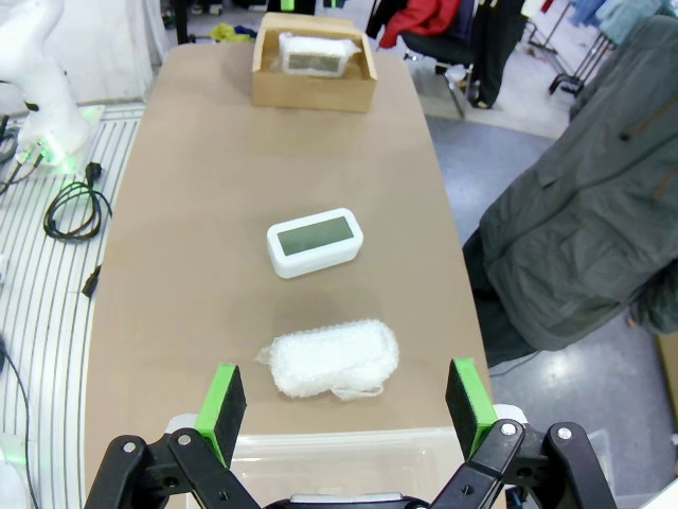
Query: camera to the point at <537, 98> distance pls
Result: It's roughly 2.59 m from the lens.
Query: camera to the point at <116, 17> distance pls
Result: It's roughly 1.32 m from the lens.
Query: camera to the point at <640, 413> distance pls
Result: It's roughly 1.45 m from the lens.
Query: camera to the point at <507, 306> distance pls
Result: It's roughly 0.73 m from the lens.
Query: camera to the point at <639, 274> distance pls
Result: It's roughly 0.46 m from the lens.
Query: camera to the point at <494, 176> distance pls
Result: It's roughly 2.04 m from the lens.
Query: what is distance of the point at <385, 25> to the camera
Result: Around 2.16 m.
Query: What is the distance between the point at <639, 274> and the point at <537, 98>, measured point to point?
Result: Around 2.73 m, point to point.
